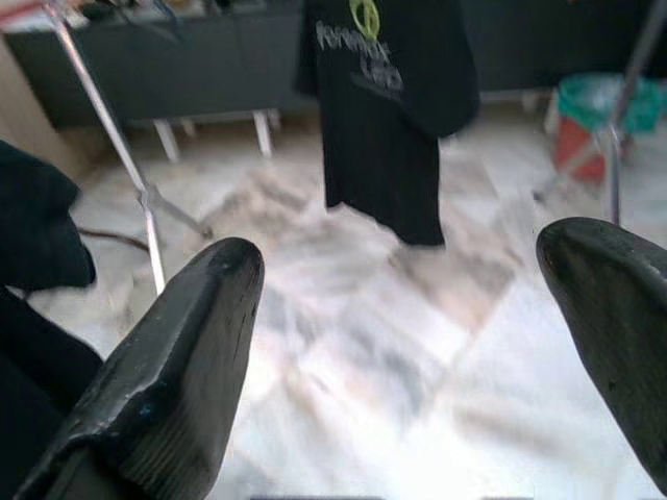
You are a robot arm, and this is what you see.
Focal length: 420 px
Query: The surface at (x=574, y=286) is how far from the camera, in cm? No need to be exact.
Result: 9 cm
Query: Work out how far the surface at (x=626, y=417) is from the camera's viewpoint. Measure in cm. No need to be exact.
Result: 8 cm
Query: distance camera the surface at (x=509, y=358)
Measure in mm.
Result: 890 mm
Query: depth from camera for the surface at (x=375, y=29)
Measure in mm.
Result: 714 mm
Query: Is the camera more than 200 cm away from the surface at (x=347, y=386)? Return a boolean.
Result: false
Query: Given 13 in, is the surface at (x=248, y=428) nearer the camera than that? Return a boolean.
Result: false
